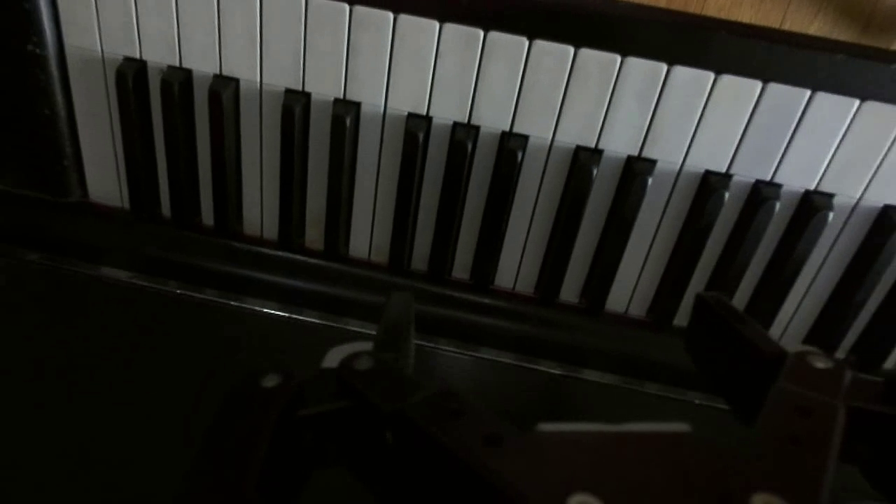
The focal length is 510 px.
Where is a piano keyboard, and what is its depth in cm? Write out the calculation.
Location: (413, 84)
Opposite edges: (457, 279), (505, 33)
Size in the image = √((505 - 457)² + (279 - 33)²) = 251 px
True size ≈ 14.3 cm
Distance from the camera = focal length · true size / size in the image = 510 · 14.3 / 251 = 29.1 cm
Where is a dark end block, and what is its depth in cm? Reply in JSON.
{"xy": [35, 105], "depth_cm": 30.0}
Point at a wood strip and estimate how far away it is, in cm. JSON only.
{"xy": [211, 262], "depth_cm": 30.8}
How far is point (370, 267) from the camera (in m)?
0.32
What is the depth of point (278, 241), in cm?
32.4
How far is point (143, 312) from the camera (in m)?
0.30
